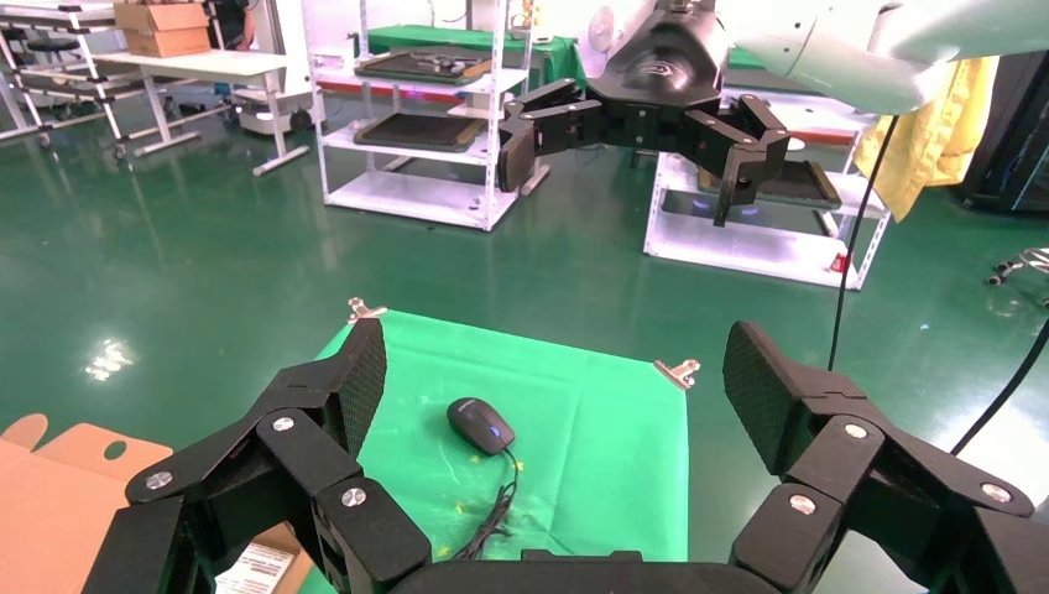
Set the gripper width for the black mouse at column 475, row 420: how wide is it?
It's about 5.2 centimeters across.
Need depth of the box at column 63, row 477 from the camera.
62.9 centimeters or so.
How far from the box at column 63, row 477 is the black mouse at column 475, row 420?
Somewhere around 48.8 centimeters.
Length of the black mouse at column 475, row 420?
I'd put the black mouse at column 475, row 420 at 9.3 centimeters.
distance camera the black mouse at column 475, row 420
70.1 centimeters from the camera.
